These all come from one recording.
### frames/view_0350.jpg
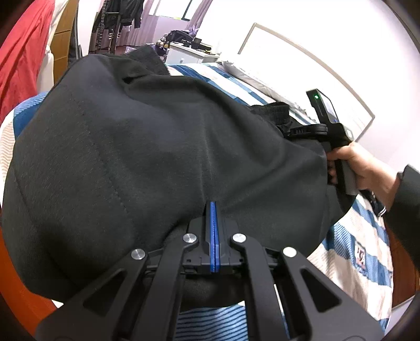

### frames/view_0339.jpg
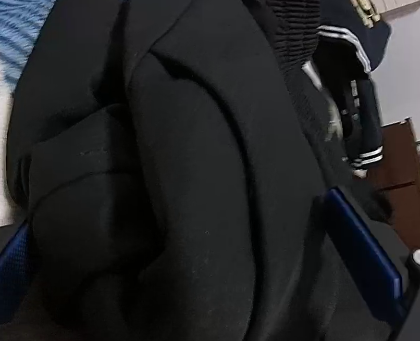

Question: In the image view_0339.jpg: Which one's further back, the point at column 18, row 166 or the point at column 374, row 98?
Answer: It's the point at column 374, row 98.

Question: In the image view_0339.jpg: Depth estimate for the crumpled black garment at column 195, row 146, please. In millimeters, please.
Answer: Approximately 90 mm.

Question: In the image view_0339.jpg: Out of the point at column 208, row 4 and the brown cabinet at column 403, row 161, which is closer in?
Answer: The point at column 208, row 4, by the look of it.

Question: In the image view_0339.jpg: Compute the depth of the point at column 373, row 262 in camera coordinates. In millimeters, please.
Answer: Depth: 78 mm.

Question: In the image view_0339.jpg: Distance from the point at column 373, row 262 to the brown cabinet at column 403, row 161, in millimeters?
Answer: 1378 mm

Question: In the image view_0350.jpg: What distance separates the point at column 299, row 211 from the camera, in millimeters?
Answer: It's roughly 132 mm from the lens.

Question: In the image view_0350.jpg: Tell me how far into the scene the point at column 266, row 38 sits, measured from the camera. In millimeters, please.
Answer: Estimated at 1187 mm.

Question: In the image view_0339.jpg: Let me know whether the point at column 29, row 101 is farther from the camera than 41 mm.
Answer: yes

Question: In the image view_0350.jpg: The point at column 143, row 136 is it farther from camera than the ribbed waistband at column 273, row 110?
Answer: no

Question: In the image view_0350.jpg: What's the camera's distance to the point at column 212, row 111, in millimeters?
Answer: Somewhere near 143 mm.

